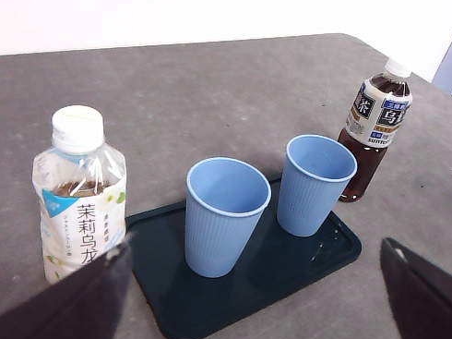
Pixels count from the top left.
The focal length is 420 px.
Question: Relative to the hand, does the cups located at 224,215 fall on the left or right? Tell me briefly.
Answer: That's left.

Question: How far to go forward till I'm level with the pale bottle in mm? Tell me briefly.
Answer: 135 mm ahead.

